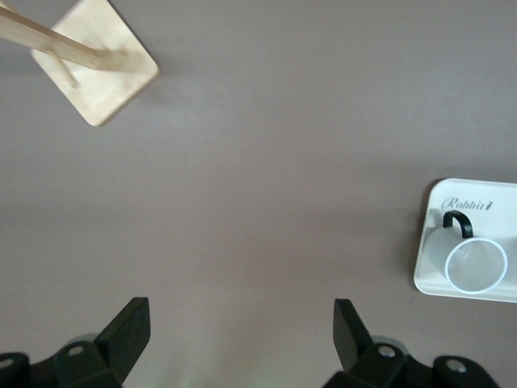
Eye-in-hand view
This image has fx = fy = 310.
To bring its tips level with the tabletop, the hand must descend 41.3 cm.
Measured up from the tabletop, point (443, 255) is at 7.3 cm.
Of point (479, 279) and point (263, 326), point (263, 326) is lower.
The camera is 56.0 cm above the tabletop.
